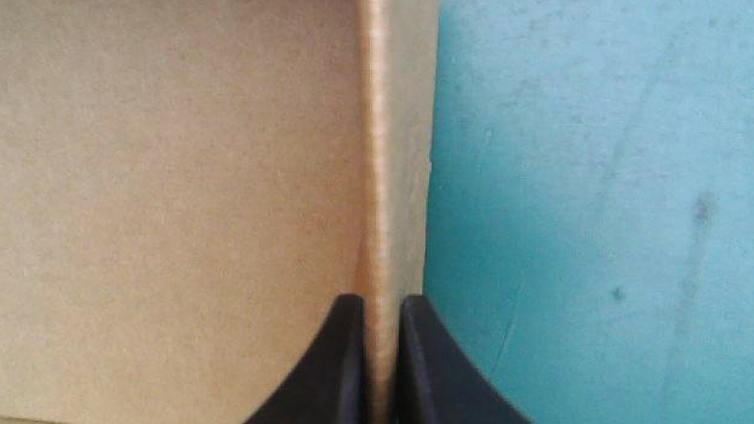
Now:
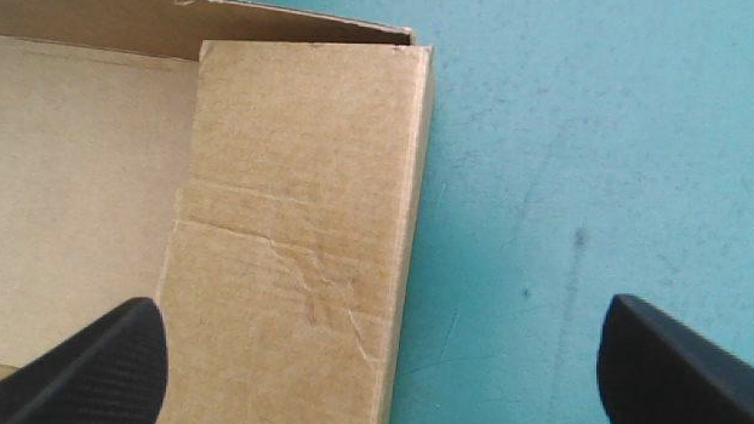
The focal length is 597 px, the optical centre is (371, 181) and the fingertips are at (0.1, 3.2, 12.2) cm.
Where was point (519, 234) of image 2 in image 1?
[607, 204]
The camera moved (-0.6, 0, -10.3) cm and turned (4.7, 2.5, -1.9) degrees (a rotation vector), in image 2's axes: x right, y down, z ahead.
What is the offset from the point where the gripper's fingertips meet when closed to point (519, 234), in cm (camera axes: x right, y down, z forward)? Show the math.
Match in image 1: (607, 204)
Lens distortion: small
With the camera's turn undone = (607, 204) rotated by (-4.7, -2.5, 1.9) degrees = (577, 260)
Disparity in x = 577 - 519 = 58 px
Pixels from centre = 577 - 371 = 206 px
Depth = (focal length × move right - pixels from centre × move ahead) / disparity = (597 × (-0.6) - 206 × (-10.3)) / 58 = (-358.2 - (-2121.8)) / 58 = 1763.6 / 58 = 30.4 cm
Right of the camera = (x - centre x) × depth / focal length = (519 - 371) × 30.4 / 597 = 7.5 cm
Down from the camera = (y - centre y) × depth / focal length = (234 - 181) × 30.4 / 597 = 2.7 cm
Offset = (right, down, depth) - fingertips = (7.5, 2.7, 30.4) - (0.1, 3.2, 12.2) = (7.4, -0.5, 18.2) cm
Would the fingertips close on that exact spot? no
